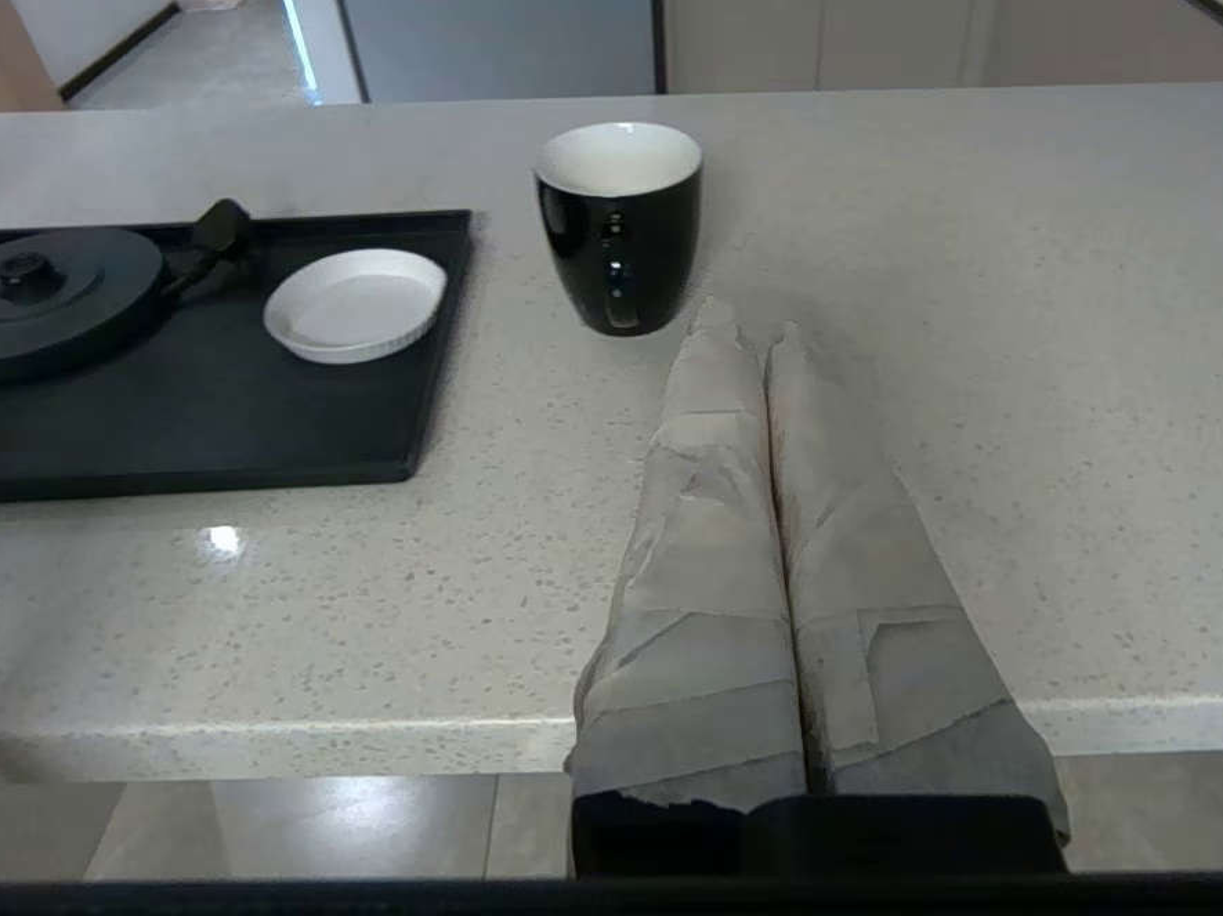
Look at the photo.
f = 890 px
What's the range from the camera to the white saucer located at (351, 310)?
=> 510 millimeters.
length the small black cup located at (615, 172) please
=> 123 millimeters.
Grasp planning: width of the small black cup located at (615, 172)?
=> 81 millimeters.
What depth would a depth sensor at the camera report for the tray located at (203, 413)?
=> 452 millimeters.
